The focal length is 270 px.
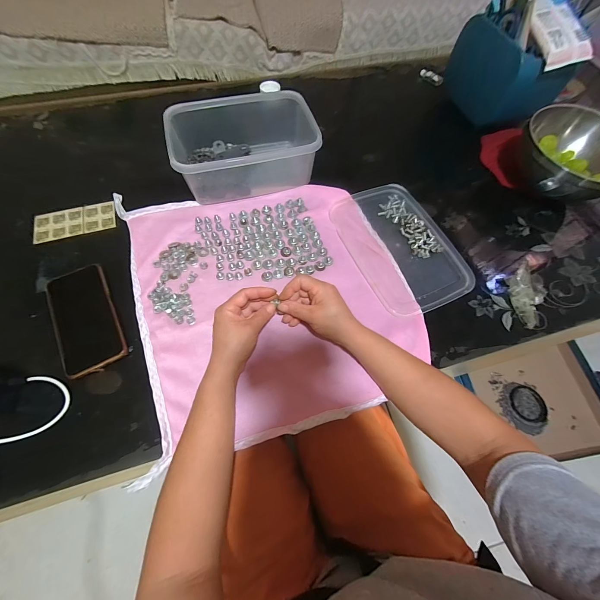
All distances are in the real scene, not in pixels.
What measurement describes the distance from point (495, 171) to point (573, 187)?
0.129 m

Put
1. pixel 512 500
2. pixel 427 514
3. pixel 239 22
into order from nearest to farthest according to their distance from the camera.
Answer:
1. pixel 512 500
2. pixel 427 514
3. pixel 239 22

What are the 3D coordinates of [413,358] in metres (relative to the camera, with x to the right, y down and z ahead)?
(0.148, 0.076, 0.354)

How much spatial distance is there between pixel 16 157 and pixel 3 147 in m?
0.041

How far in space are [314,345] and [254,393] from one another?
0.334 ft

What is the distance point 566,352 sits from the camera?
33.40 inches

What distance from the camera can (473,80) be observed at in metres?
0.554

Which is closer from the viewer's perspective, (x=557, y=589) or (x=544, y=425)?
(x=557, y=589)

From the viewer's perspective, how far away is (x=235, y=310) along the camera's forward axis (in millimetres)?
352

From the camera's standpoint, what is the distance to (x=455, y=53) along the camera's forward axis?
0.578 metres

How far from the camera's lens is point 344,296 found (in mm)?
432

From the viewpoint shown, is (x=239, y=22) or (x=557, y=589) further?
(x=239, y=22)

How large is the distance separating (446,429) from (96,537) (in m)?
0.806

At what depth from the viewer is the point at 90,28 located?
78.7 centimetres

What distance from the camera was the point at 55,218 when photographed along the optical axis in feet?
1.536

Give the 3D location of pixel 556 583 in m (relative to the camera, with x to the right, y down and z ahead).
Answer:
(0.185, 0.205, 0.197)

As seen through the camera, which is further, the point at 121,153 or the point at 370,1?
the point at 370,1

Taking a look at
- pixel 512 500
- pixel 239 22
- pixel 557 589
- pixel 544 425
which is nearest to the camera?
pixel 557 589

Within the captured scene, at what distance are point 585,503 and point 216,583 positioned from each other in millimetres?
315

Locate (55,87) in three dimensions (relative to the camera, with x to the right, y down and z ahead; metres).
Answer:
(-0.793, -0.688, 0.886)

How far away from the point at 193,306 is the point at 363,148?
0.653 metres

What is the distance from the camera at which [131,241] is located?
446 millimetres

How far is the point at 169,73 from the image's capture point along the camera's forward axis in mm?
924
